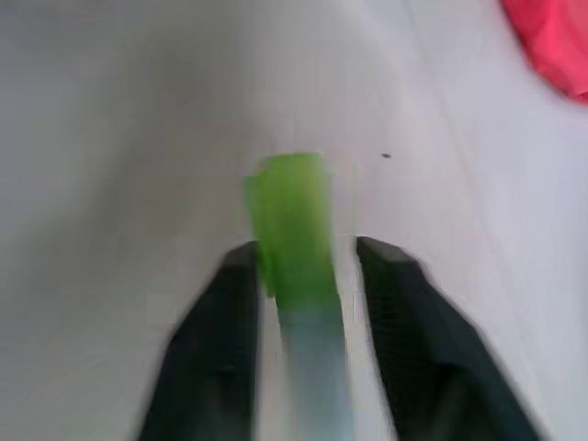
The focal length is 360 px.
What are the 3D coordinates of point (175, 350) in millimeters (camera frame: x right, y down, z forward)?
(-20, 23, 65)

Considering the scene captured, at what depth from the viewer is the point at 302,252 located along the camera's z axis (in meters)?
0.091

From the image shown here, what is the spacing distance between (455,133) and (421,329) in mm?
195

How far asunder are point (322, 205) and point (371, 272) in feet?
0.069

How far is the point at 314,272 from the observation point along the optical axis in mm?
92

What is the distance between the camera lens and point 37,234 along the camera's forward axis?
9.9cm

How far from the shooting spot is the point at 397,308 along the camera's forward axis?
2.77 inches

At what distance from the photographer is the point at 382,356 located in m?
0.077

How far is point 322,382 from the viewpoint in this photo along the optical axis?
91 mm

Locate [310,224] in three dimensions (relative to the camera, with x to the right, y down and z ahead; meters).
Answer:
(0.005, 0.001, 0.092)

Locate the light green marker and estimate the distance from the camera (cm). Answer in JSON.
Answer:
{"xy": [292, 230], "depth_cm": 9.1}

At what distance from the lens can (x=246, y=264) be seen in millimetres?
81

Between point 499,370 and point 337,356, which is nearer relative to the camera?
point 499,370

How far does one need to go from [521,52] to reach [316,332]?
33.1cm

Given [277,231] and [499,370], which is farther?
[277,231]

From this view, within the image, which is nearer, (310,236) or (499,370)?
(499,370)

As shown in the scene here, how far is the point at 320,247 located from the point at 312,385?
1.38 inches

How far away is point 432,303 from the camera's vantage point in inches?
2.65
